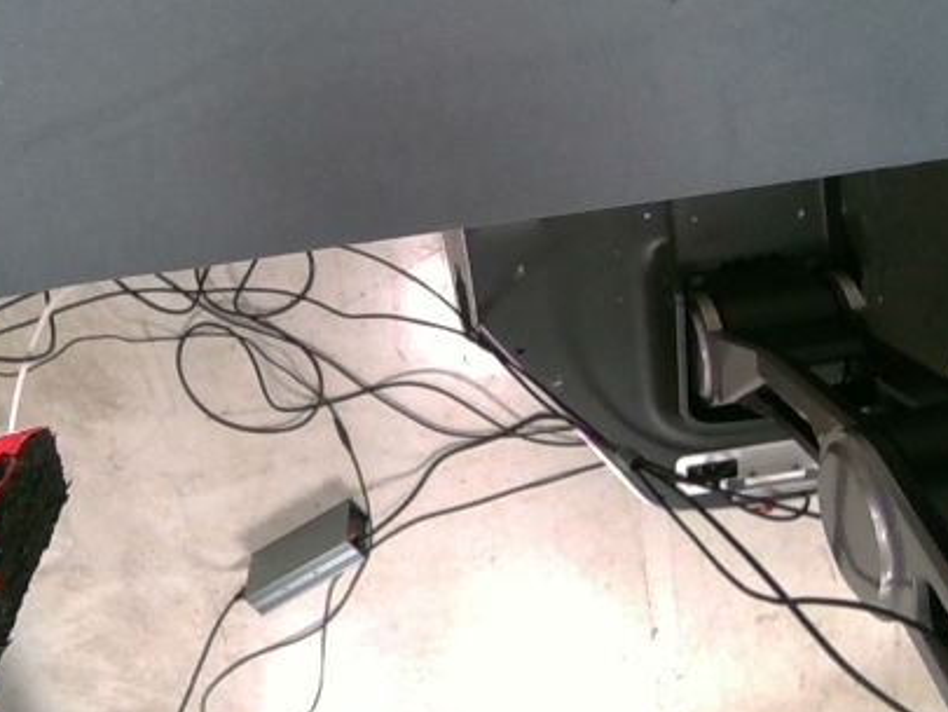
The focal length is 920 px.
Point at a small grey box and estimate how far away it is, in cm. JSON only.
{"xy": [307, 558], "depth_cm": 137.1}
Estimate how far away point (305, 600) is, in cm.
147.9
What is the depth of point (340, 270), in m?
1.214
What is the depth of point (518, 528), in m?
1.432
